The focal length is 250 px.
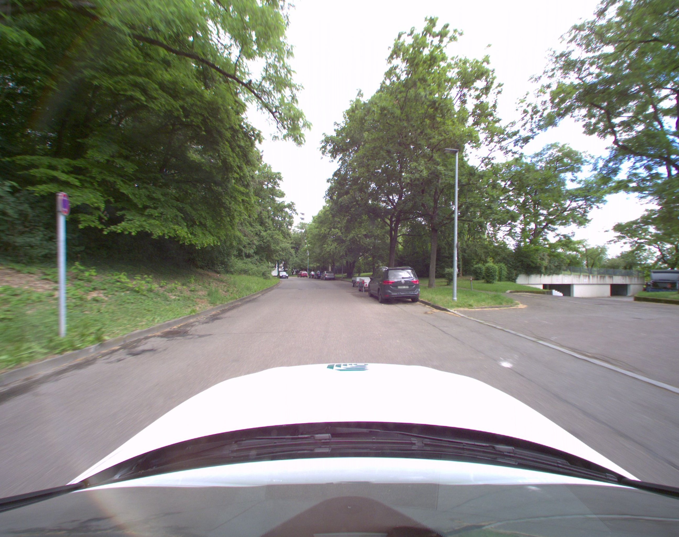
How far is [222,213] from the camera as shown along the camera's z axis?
13502mm

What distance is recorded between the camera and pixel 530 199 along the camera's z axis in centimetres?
1299

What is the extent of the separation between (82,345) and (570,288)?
46.3m

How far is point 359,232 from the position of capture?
31.2 m

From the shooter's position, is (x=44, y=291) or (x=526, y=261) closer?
(x=44, y=291)

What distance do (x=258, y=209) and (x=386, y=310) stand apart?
8997 millimetres

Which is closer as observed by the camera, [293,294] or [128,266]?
[128,266]

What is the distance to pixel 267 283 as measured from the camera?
70.8 feet

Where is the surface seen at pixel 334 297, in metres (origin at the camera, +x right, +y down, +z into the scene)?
(-0.51, 1.64, 13.91)

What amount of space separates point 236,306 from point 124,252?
564 centimetres

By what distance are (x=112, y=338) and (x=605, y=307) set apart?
49.4 feet

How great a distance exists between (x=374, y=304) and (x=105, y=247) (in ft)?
40.9

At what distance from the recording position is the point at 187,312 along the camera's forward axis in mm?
8141

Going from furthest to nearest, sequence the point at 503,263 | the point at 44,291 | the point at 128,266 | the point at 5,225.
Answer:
1. the point at 503,263
2. the point at 128,266
3. the point at 5,225
4. the point at 44,291

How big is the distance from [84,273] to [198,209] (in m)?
4.63

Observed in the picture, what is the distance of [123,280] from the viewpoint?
7868 mm

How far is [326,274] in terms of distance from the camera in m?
39.4

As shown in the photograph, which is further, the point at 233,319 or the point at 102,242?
the point at 102,242

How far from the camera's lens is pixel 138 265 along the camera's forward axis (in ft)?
38.1

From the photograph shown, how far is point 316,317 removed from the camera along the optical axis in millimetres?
8204

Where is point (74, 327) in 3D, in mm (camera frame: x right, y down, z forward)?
(-5386, 1183, 5064)

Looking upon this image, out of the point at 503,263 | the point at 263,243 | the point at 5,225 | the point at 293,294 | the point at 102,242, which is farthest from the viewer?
the point at 263,243

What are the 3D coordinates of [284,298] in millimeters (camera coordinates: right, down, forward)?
(-3270, 1700, 13897)
